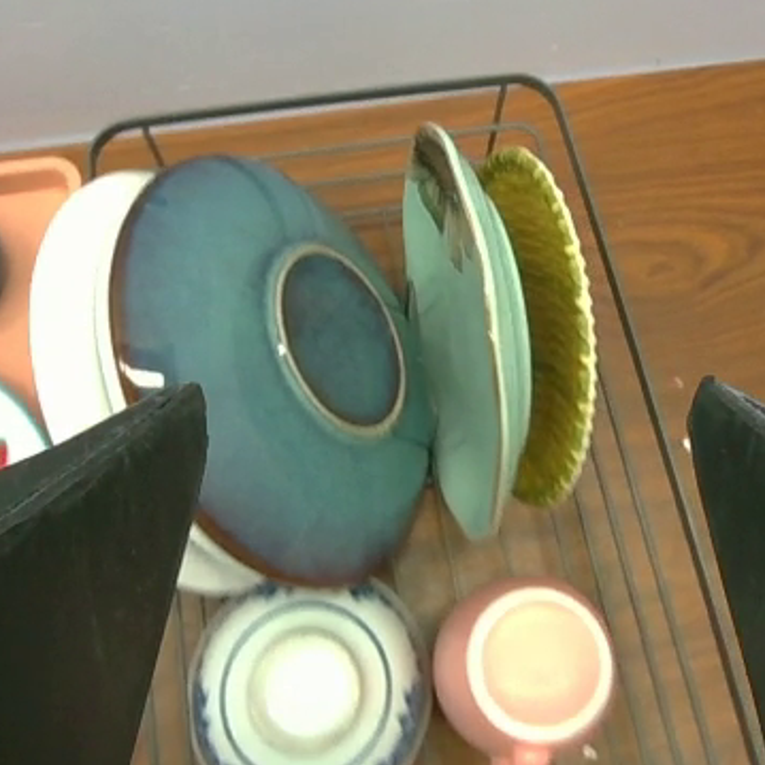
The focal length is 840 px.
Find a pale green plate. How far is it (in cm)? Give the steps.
Pixel: (469, 331)
Endpoints: (438, 127), (500, 516)
Size in pixels = sqrt((500 - 438)**2 + (516 - 127)**2) = 394 px
Physical size ~ 16.5 cm
Depth = focal length * physical size / size in pixels = 840 * 16.5 / 394 = 35.2 cm
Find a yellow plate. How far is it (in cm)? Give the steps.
Pixel: (548, 320)
Endpoints: (525, 147), (565, 497)
Size in pixels = sqrt((565 - 525)**2 + (497 - 147)**2) = 352 px
Physical size ~ 15.8 cm
Depth = focal length * physical size / size in pixels = 840 * 15.8 / 352 = 37.7 cm
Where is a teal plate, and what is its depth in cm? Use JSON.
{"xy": [278, 373], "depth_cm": 34.6}
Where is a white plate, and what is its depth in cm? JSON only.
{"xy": [75, 310], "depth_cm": 30.9}
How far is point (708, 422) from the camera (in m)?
0.134
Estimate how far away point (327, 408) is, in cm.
36.0
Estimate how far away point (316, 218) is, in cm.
41.9
